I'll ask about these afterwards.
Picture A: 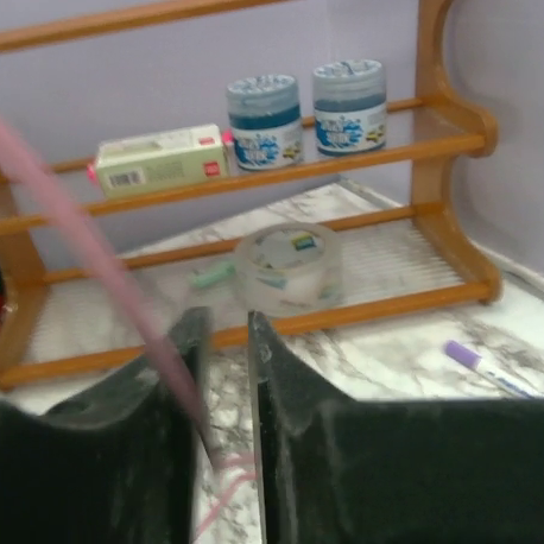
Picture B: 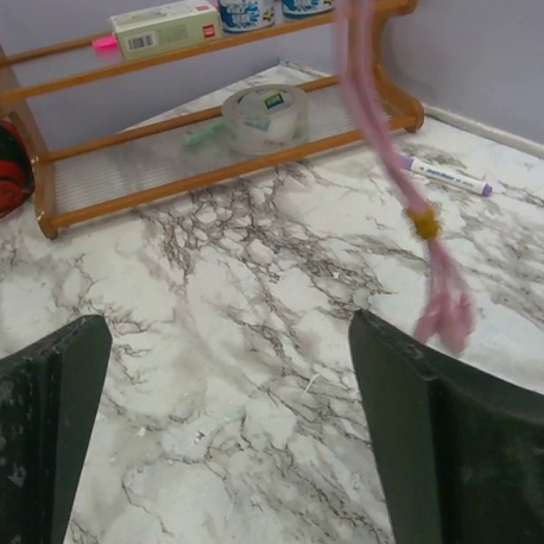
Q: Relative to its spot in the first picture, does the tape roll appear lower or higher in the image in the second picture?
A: higher
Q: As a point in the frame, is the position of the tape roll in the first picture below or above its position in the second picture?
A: below
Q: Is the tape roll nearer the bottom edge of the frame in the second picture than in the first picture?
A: no
